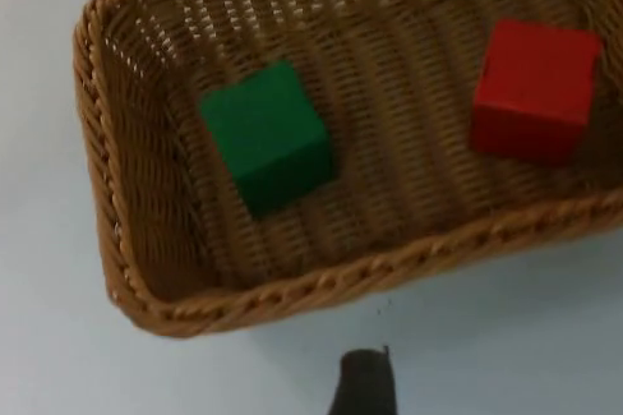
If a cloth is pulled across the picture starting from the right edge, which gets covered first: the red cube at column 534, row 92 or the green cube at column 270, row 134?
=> the red cube
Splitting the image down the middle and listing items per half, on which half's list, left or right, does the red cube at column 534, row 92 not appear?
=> left
